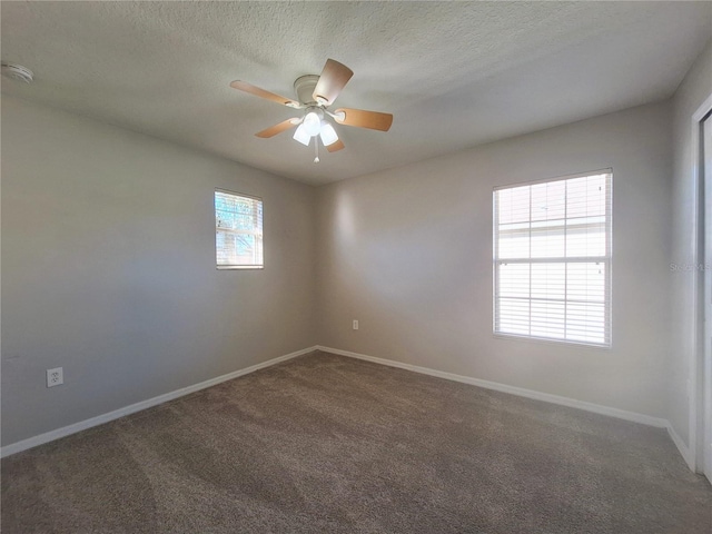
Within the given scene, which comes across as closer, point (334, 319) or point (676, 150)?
point (676, 150)

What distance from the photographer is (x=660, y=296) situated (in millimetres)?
2240

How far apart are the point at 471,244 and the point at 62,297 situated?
141 inches

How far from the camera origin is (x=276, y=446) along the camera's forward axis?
6.70 ft

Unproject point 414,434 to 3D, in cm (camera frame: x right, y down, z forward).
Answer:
(44, 125, 218)

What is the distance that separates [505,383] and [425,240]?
1.69 m

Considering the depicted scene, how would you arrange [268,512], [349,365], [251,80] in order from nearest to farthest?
[268,512] → [251,80] → [349,365]

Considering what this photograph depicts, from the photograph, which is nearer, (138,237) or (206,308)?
(138,237)

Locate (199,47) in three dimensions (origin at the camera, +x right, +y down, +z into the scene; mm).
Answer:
(-868, -1220, 1616)

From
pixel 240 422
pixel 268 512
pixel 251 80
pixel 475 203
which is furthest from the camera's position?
pixel 475 203

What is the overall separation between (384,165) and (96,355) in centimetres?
335

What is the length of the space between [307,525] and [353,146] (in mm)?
2933

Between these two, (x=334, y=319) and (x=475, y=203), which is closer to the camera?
(x=475, y=203)

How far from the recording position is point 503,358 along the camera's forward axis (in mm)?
2902

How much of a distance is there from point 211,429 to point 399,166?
3.27 m

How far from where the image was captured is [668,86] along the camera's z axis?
2.02 m

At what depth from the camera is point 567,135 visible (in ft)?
8.40

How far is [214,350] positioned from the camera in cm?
315

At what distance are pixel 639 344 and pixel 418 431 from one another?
188 centimetres

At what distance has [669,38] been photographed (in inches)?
62.4

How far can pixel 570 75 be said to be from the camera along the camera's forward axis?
6.18 ft

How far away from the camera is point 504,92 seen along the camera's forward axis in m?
2.08

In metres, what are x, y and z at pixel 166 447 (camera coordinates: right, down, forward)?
(-1.32, 1.26, 2.03)
